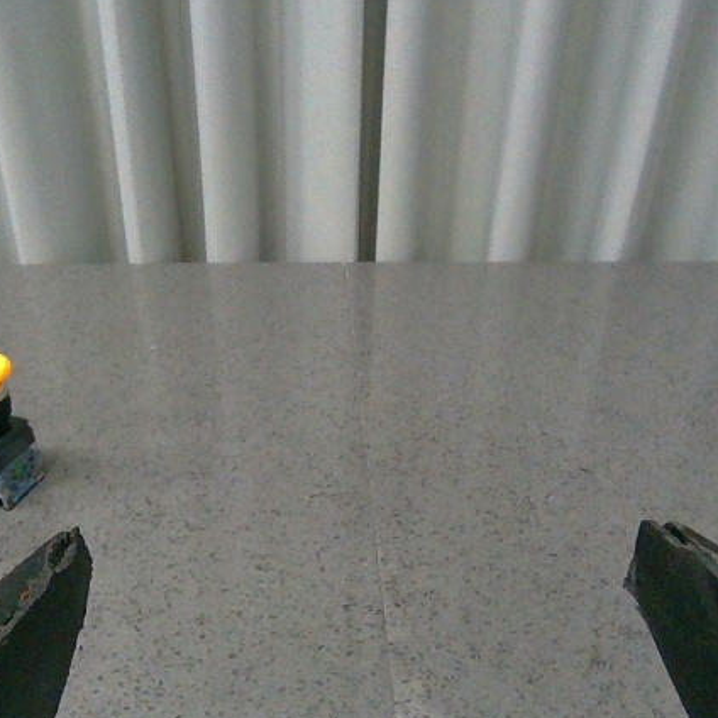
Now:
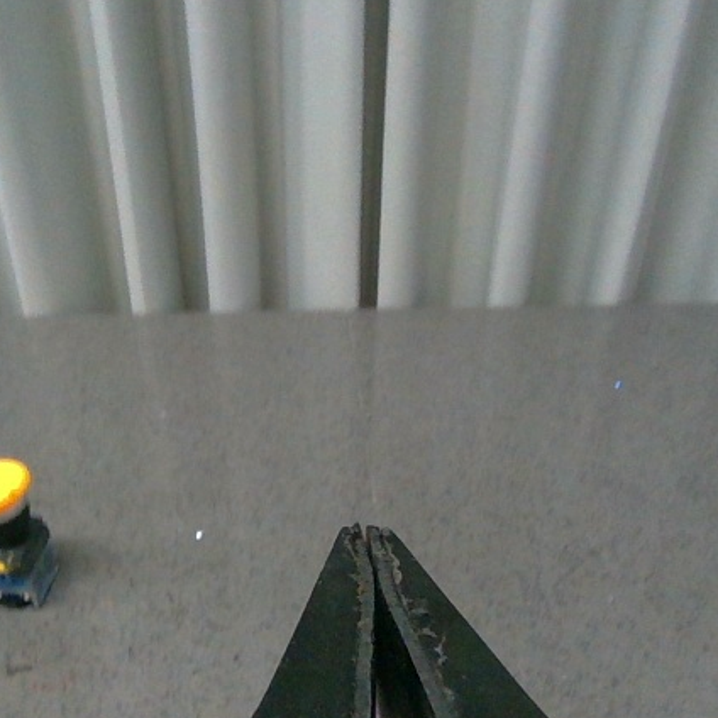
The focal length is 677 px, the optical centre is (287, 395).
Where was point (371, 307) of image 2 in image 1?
[370, 260]
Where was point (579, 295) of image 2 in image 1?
[580, 253]
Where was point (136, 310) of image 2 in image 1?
[132, 260]
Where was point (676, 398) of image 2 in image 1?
[677, 341]
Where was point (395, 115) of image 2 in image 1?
[395, 61]
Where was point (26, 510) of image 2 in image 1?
[6, 401]
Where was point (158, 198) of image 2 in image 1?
[156, 146]
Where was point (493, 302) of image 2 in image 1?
[493, 258]
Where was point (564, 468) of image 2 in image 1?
[559, 397]
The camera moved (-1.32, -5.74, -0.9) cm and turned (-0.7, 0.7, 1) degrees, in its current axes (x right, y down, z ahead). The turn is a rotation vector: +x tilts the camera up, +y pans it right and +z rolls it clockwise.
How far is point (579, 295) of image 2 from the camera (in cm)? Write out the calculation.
Same point in image 1: (580, 253)
Lens distortion: small
Corrected for the turn = (580, 253) rotated by (0.7, -0.7, -1) degrees = (568, 240)
Shift in y = 240 − 295 = -55 px
Pixels from centre = 240 − 395 = -155 px
Depth = (focal length × move down − pixels from centre × move ahead) / shift = (677 × (-5.74) − (-155) × (-0.9)) / (-55) = (-3885.98 − 139.5) / (-55) = -4025.48 / (-55) = 73.2 cm
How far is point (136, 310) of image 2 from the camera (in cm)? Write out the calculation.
Same point in image 1: (132, 260)
Lens distortion: small
Corrected for the turn = (132, 260) rotated by (0.7, -0.7, -1) degrees = (120, 254)
Shift in y = 254 − 310 = -56 px
Pixels from centre = 254 − 395 = -141 px
Depth = (focal length × move down − pixels from centre × move ahead) / shift = (677 × (-5.74) − (-141) × (-0.9)) / (-56) = (-3885.98 − 126.9) / (-56) = -4012.88 / (-56) = 71.7 cm
